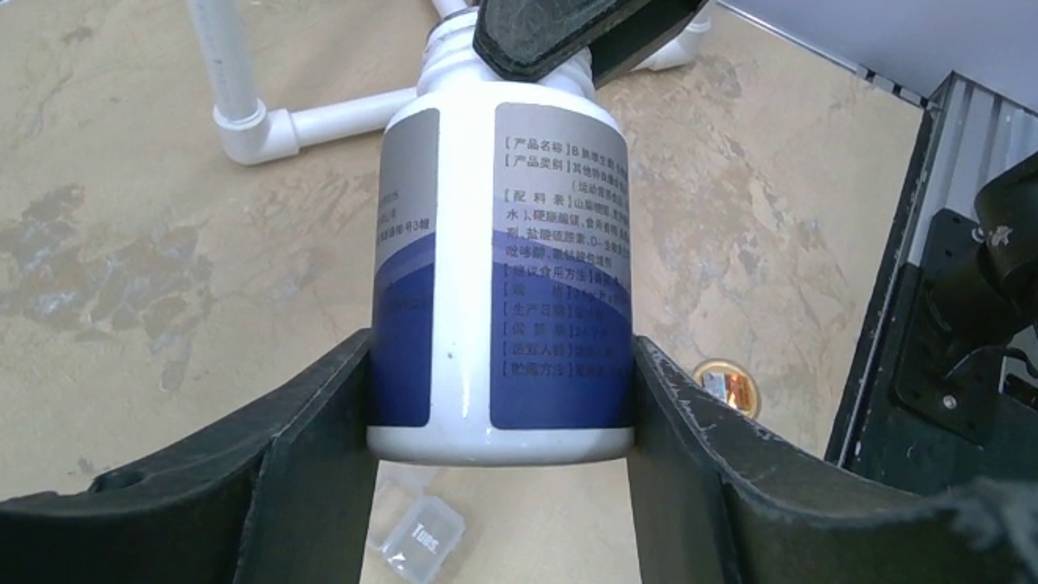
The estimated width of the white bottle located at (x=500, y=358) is 4.6 cm.
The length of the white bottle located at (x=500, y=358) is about 6.5 cm.
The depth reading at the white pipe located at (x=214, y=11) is 37.5 cm.
